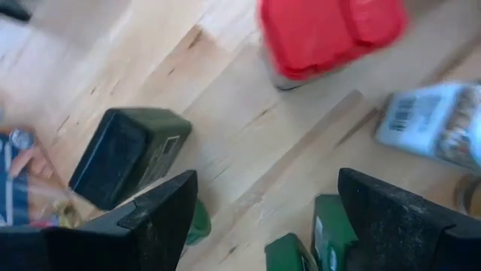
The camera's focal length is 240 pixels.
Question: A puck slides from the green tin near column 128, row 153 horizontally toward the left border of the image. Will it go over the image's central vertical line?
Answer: no

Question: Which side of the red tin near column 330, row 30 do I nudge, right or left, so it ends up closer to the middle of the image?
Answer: right

